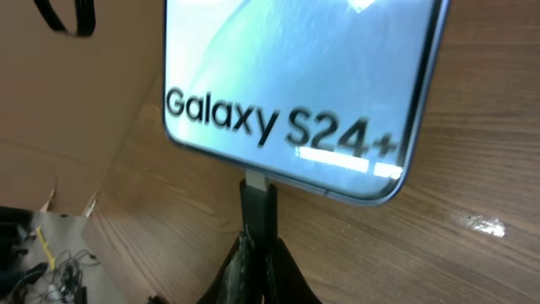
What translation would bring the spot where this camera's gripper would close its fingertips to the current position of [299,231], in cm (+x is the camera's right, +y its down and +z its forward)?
(5.0, 9.0, 32.7)

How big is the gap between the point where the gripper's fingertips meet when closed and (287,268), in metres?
0.026

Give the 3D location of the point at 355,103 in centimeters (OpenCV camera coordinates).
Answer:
(2.0, -1.1, 6.2)

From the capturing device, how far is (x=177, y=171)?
633 millimetres

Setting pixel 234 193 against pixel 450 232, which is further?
pixel 234 193

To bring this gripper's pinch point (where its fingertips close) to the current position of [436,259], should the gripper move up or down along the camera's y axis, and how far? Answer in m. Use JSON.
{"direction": "down", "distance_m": 0.092}

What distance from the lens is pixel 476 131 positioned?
33.7cm

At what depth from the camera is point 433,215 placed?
0.334m

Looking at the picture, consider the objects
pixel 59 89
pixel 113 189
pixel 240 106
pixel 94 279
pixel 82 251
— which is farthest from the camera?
pixel 82 251

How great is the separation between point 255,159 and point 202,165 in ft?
1.756

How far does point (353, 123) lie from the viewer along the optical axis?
62 millimetres

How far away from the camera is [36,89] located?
61.5 centimetres

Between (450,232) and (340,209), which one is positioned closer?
(450,232)

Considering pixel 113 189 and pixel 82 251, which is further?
pixel 82 251

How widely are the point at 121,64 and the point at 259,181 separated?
786 millimetres

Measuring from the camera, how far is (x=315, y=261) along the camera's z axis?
0.395m

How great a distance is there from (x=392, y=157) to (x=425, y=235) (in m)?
0.334

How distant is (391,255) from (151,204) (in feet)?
1.731

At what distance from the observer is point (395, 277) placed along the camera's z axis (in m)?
0.335

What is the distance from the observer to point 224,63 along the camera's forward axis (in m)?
0.075

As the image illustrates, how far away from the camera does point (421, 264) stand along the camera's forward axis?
32.4 cm

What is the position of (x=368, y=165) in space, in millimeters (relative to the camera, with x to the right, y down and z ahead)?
(23, 3, 63)

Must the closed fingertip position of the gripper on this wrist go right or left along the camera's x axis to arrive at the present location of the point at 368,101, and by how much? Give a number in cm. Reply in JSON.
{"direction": "right", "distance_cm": 2.3}

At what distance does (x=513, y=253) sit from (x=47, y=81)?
2.873 feet

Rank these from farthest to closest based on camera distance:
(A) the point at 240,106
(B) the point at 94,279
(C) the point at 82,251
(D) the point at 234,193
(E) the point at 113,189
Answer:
(C) the point at 82,251
(B) the point at 94,279
(E) the point at 113,189
(D) the point at 234,193
(A) the point at 240,106

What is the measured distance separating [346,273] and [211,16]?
37.5cm

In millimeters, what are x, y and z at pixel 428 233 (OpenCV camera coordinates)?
(196, 100, 331)
